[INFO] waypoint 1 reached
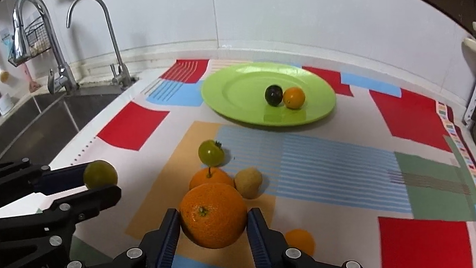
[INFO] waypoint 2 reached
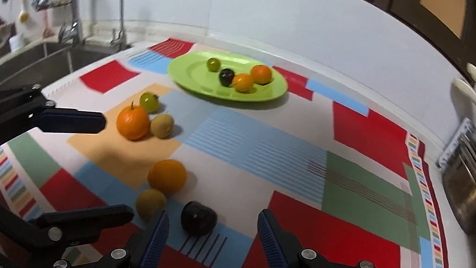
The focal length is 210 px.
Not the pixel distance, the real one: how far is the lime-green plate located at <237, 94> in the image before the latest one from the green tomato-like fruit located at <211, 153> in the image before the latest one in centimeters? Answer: The lime-green plate located at <237, 94> in the image before the latest one and the green tomato-like fruit located at <211, 153> in the image before the latest one sit about 15.7 cm from each other.
